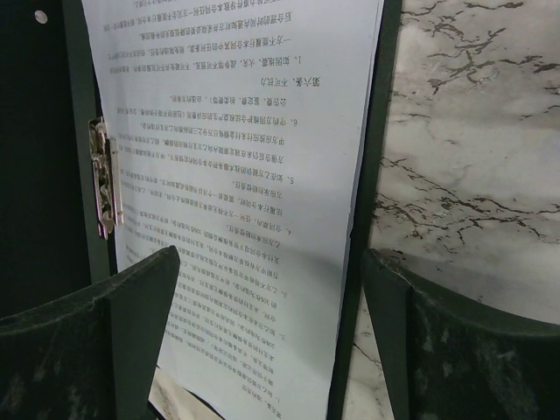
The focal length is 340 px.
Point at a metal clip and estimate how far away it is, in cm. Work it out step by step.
Location: (103, 152)
Opposite edges: (100, 117), (112, 231)
Span in pixels = √((112 − 100)² + (231 − 117)²) = 115 px
Actual span ≈ 8.9 cm
Distance from the camera = focal length × actual span ÷ span in pixels = 340 × 8.9 ÷ 115 = 26.3 cm
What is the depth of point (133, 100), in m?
0.23
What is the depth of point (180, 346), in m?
0.26
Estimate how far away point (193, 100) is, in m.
0.20
